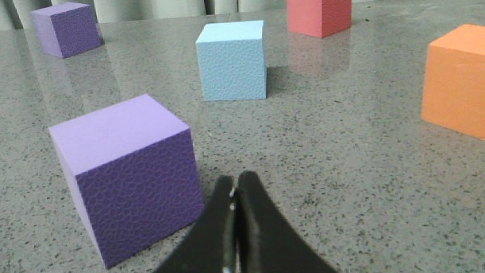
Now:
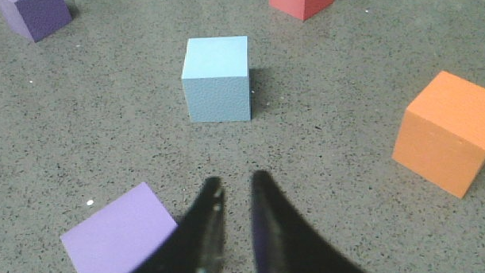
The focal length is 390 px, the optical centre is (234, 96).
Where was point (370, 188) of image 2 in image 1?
[398, 141]
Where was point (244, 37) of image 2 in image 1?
[260, 22]
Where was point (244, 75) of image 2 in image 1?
[258, 38]
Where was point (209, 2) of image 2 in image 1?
hidden
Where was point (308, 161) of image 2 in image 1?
[327, 124]
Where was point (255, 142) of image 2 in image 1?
[270, 112]
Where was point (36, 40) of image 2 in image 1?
[64, 57]
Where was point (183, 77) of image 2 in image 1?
[198, 41]
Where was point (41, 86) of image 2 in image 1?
[61, 83]
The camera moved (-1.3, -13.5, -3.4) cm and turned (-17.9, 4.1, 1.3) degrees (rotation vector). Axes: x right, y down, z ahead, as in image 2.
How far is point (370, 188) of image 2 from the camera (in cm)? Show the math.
In image 1: (398, 141)
Lens distortion: small
With the camera's turn undone = (398, 141) rotated by (17.9, -4.1, -1.3) degrees = (368, 15)
Disparity in y = 15 - 188 = -173 px
Pixels from centre = 15 - 96 = -81 px
Depth = (focal length · move down - pixels from centre · move ahead) / disparity = (390 · (-13.5) - (-81) · (-3.4)) / (-173) = (-5265 - 275.4) / (-173) = -5540.4 / (-173) = 32.0 cm
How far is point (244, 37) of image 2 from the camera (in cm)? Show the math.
In image 1: (260, 22)
Lens distortion: small
With the camera's turn undone = (260, 22) rotated by (17.9, -4.1, -1.3) degrees = (230, -117)
Disparity in y = -117 - 37 = -154 px
Pixels from centre = -117 - 96 = -213 px
Depth = (focal length · move down - pixels from centre · move ahead) / disparity = (390 · (-13.5) - (-213) · (-3.4)) / (-154) = (-5265 - 724.2) / (-154) = -5989.2 / (-154) = 38.9 cm
